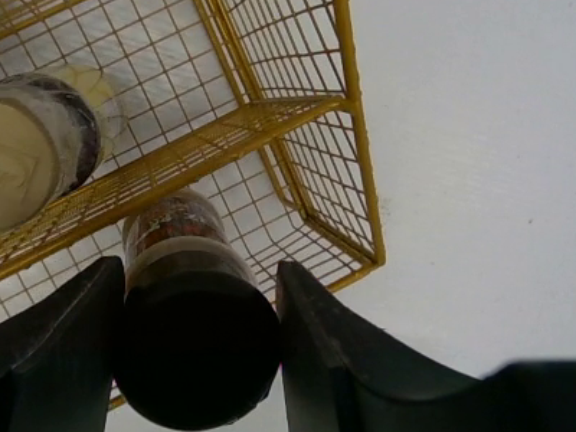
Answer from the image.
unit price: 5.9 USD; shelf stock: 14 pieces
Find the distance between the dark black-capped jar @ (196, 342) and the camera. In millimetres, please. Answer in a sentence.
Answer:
The dark black-capped jar @ (196, 342) sits about 122 mm away.
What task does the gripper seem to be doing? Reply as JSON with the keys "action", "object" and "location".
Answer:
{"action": "picking up or placing", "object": "black-capped jar", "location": "gold wire rack"}
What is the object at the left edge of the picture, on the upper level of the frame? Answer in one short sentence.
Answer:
It is a clear container that looks like a jar, with a cream or tan lid.
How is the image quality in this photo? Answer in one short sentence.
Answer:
The image is somewhat soft and grainy, with the dark areas near the bottom showing little detail.
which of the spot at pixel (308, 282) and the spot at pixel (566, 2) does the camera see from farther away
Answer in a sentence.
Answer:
The spot at pixel (566, 2) is deeper.
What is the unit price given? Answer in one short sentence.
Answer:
The unit price is 5.9 USD.
